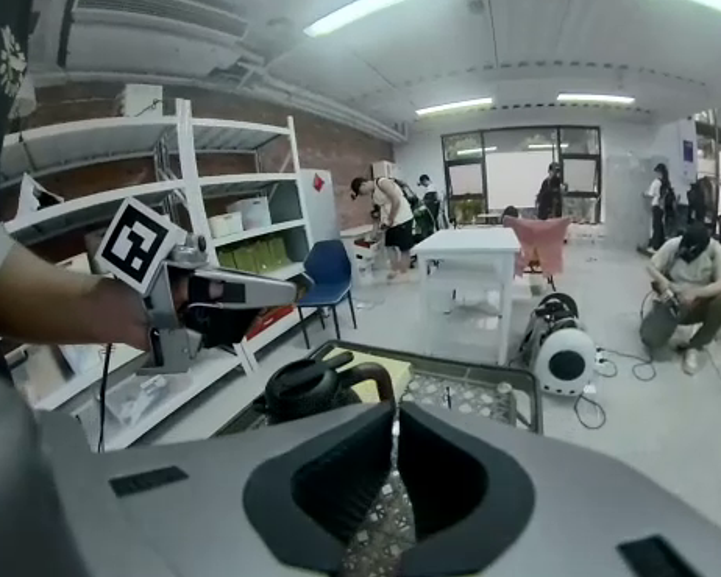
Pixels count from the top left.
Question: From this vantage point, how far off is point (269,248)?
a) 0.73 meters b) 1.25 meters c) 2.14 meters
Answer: c

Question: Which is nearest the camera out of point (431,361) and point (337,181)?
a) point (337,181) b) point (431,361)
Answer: b

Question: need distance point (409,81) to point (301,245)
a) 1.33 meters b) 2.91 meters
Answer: b

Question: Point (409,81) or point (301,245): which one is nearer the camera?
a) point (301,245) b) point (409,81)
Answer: a

